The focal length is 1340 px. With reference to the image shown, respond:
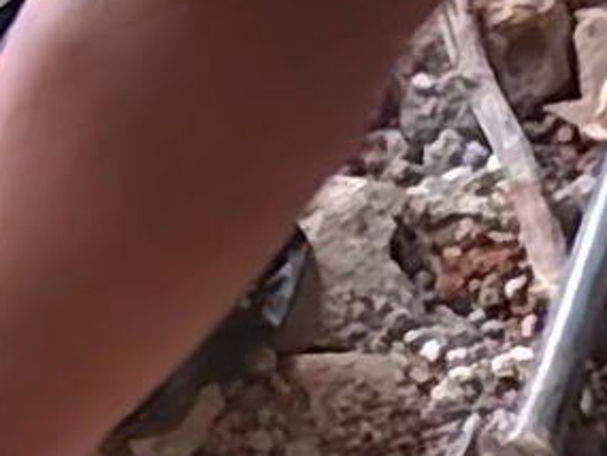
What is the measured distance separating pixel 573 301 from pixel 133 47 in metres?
0.35

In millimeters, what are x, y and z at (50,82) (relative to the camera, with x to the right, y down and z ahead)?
(-50, -29, 262)

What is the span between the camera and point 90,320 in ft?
0.89

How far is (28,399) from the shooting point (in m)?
0.27

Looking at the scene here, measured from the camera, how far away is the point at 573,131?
2.234ft

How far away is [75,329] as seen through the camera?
0.885 feet

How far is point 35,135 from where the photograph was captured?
261 mm

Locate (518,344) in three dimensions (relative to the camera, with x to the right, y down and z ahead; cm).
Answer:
(9.7, 5.3, 60.9)

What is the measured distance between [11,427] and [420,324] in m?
0.35

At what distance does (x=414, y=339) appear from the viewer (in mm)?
591

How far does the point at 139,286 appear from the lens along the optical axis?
27.8 cm

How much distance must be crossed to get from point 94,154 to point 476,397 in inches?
13.29

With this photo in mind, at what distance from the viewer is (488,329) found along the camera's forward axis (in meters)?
0.61

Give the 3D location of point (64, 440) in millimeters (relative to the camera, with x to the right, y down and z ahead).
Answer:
(-51, 45, 281)

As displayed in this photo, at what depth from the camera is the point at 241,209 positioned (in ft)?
0.95
